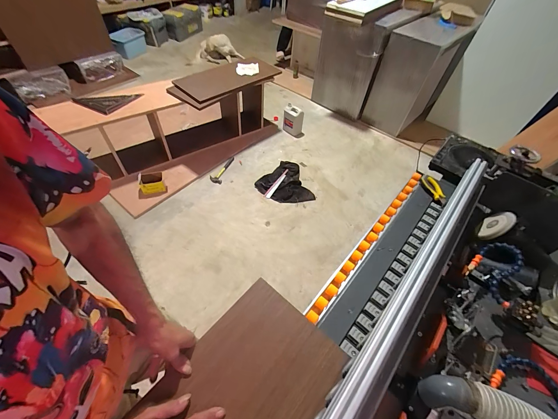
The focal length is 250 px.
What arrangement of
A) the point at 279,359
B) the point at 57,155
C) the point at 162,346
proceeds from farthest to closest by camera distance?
the point at 279,359, the point at 162,346, the point at 57,155

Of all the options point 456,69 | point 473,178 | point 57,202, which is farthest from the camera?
point 456,69

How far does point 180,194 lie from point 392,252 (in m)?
1.470

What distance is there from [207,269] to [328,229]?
0.822 m

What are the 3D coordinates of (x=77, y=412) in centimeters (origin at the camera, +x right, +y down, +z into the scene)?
(-23.7, 23.9, 29.6)

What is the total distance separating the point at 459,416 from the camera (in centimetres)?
46.8

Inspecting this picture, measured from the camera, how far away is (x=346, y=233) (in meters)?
1.694

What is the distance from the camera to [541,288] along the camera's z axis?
67.9cm

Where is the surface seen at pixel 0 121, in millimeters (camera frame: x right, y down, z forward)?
(-192, -61, 174)

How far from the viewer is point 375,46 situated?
199.8 centimetres

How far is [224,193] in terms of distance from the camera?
182.8 cm

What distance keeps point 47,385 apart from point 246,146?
6.594 ft

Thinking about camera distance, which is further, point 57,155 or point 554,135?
point 554,135

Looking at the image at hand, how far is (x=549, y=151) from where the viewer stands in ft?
3.984

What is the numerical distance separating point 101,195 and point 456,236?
29.18 inches

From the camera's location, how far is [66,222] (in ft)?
1.180

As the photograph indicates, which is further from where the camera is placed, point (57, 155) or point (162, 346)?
point (162, 346)

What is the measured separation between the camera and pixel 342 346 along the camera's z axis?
572 millimetres

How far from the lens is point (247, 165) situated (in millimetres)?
2018

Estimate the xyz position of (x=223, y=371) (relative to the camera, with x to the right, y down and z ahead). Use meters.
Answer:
(-0.114, 0.331, 0.514)

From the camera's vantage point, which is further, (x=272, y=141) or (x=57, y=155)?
(x=272, y=141)

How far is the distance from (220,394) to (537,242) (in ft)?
2.928

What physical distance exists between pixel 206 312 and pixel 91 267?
3.326 ft
